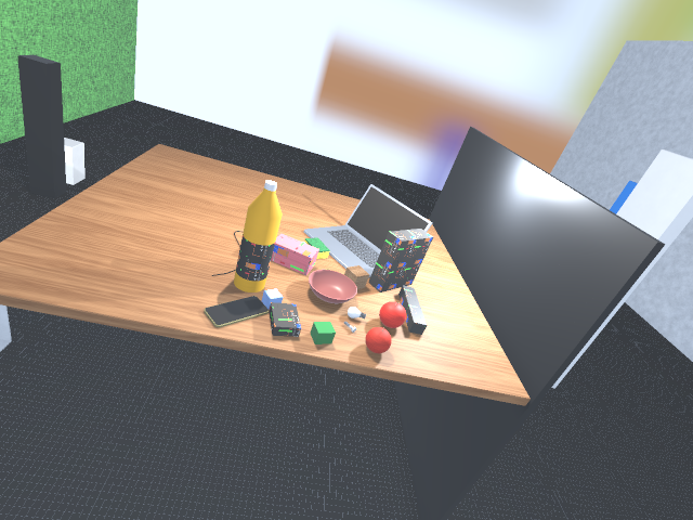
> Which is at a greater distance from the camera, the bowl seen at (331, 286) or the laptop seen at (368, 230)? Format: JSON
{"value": "laptop"}
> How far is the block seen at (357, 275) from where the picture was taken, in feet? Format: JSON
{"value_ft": 4.0}
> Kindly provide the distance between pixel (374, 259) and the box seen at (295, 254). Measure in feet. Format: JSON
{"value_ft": 1.2}
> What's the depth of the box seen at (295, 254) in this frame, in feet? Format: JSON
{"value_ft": 4.0}
